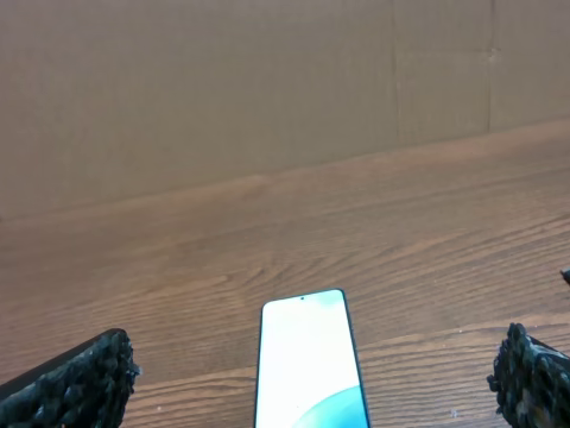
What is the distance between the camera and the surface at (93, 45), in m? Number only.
0.549
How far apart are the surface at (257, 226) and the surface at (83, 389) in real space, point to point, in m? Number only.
0.407
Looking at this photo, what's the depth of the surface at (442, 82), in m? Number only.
0.562
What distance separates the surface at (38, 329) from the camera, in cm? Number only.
40.5
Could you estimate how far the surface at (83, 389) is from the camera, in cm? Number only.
8.2
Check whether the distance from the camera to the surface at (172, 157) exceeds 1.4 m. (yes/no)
No
